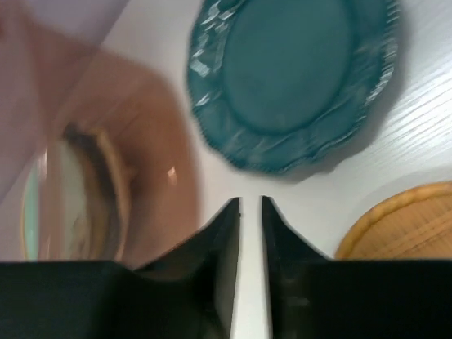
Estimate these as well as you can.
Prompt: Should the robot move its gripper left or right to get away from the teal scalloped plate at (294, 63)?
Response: Left.

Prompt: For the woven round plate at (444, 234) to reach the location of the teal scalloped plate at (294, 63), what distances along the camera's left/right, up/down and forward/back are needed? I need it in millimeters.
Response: Left: 84 mm, up: 129 mm and forward: 78 mm.

